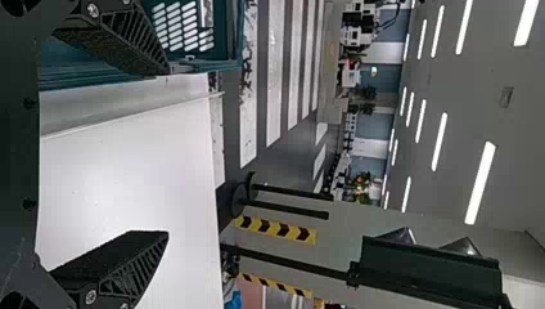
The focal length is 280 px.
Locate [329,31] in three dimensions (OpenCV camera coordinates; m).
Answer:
(1.346, -2.871, 6.556)

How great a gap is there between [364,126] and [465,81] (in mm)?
9303

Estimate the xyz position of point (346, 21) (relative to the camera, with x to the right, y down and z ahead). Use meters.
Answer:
(2.219, -3.971, 8.348)

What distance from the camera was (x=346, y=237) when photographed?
252.1 cm

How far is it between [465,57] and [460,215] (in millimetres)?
2795

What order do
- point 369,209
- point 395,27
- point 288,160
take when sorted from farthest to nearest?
point 395,27 > point 288,160 > point 369,209

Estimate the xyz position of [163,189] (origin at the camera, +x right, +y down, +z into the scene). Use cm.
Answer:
(-20.2, 6.8, 51.8)

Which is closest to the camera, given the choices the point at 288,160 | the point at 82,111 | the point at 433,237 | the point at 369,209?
the point at 82,111

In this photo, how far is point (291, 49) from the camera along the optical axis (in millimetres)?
3846

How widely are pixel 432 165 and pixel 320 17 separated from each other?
3.966 m

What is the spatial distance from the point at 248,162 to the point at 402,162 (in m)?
8.393

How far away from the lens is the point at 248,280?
2.861m

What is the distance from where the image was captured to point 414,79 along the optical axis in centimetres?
976.7

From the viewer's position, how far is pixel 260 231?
266.2 centimetres

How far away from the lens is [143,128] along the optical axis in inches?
17.79

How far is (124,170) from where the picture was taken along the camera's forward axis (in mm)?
426

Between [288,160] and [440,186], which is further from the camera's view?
[440,186]

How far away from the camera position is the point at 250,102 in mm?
2736

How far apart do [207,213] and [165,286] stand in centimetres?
17.8

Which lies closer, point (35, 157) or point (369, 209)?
point (35, 157)

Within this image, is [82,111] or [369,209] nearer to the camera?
[82,111]

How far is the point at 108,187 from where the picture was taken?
1.322 feet

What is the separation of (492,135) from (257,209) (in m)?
3.140
